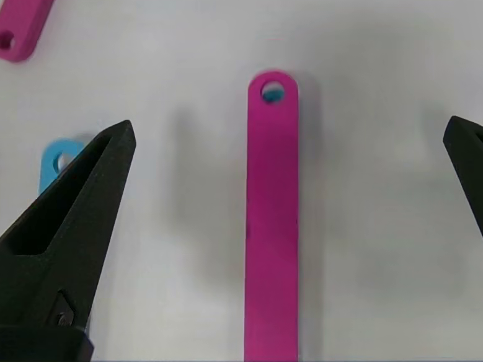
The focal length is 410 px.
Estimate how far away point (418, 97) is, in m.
0.160
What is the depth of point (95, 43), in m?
0.180
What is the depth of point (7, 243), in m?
0.080
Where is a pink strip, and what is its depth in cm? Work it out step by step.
Pixel: (271, 219)
Opposite edges: (246, 216), (299, 216)
Apparent span = 299 - 246 = 53 px
Real span ~ 2.0 cm
Distance from the camera = focal length * real span / apparent span = 410 * 2.0 / 53 = 15.5 cm
